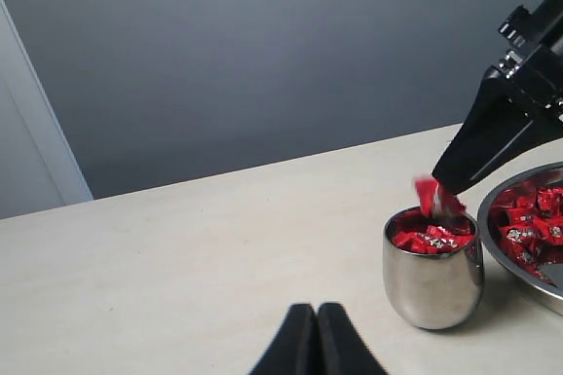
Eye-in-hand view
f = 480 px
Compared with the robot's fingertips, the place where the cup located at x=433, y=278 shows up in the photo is higher.
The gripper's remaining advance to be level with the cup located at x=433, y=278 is 20.9 cm.
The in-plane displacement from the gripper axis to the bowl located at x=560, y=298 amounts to 17.7 cm right and 10.7 cm down.
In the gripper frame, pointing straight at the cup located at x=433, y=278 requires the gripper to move down.
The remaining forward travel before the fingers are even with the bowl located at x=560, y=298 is 20.1 cm.
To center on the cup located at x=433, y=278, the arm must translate right.
